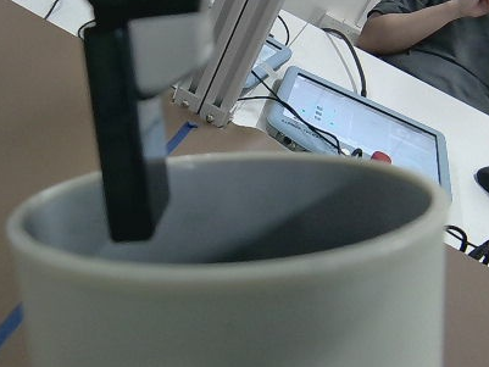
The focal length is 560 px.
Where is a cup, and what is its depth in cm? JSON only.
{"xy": [273, 320], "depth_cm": 8.8}
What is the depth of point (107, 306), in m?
0.091
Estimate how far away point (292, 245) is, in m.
0.159
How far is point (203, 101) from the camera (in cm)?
62.7
